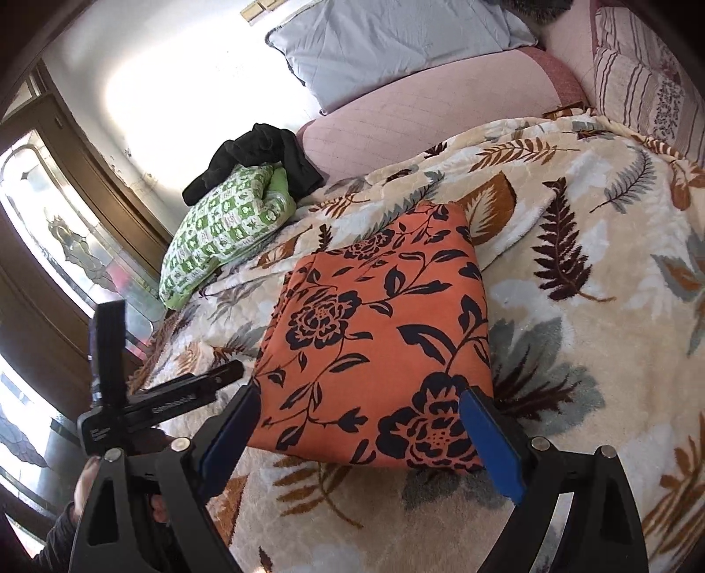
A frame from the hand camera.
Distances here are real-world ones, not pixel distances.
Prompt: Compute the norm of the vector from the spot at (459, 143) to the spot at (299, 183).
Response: 39.1 centimeters

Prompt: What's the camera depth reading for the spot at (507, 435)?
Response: 7.1 centimeters

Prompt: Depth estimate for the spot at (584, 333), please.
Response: 16.1 centimeters

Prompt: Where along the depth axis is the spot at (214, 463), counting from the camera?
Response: 6.6 centimeters

